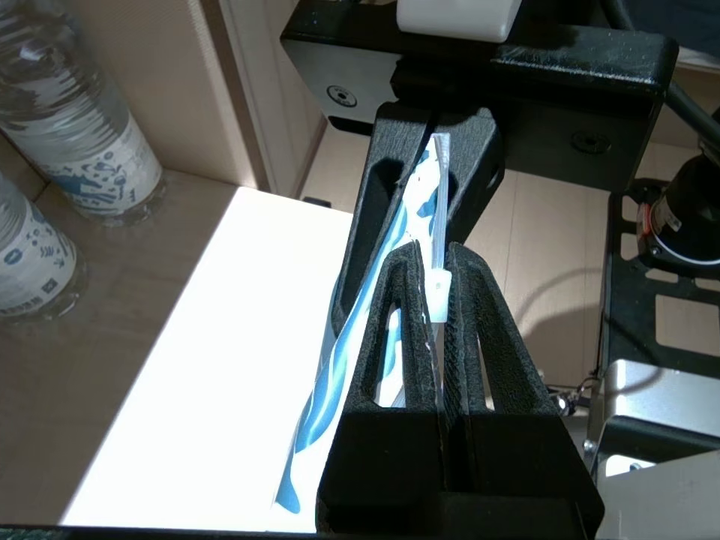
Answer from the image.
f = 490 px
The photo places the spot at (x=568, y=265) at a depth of 125.2 centimetres.
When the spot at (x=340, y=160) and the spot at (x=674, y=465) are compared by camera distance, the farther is the spot at (x=340, y=160).
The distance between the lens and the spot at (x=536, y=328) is 116.4 centimetres.
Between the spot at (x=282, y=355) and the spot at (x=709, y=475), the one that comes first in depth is the spot at (x=709, y=475).
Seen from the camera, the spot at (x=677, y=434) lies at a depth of 38.3 centimetres.
